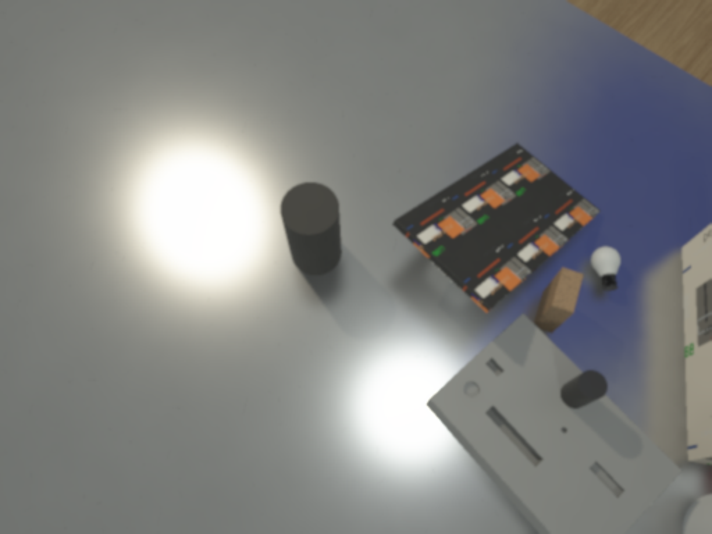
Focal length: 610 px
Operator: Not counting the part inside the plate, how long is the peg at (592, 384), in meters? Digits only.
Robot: 0.04
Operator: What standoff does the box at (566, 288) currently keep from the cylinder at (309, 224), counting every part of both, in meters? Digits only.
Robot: 0.17
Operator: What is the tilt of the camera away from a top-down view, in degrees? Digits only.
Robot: 22
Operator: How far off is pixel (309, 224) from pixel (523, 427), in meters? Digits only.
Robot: 0.22
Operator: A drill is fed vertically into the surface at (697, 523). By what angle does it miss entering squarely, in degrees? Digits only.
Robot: 89
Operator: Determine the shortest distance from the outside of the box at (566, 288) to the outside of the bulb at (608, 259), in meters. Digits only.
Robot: 0.03
